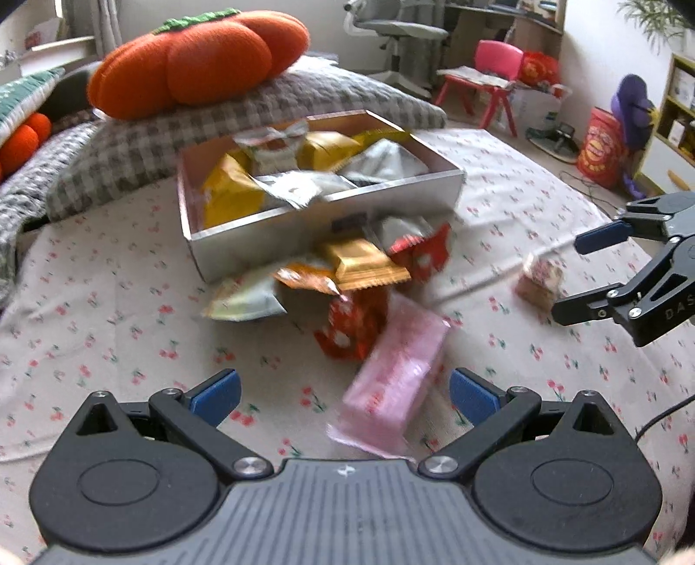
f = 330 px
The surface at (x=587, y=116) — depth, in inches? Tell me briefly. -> The range from the camera to the surface at (x=587, y=116) is 44.7 in.
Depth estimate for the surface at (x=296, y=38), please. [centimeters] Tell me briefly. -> From the viewpoint of this photo, the surface at (x=296, y=38) is 36.1 cm away.
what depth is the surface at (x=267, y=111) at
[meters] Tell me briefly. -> The camera is separated from the surface at (x=267, y=111) by 0.384 m.
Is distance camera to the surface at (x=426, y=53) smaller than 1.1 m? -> no
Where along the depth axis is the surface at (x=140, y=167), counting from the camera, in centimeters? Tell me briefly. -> In camera coordinates, the surface at (x=140, y=167) has a depth of 33.4 cm.
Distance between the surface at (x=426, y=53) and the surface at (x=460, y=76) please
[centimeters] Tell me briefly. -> The surface at (x=426, y=53) and the surface at (x=460, y=76) sit about 72.3 cm from each other.
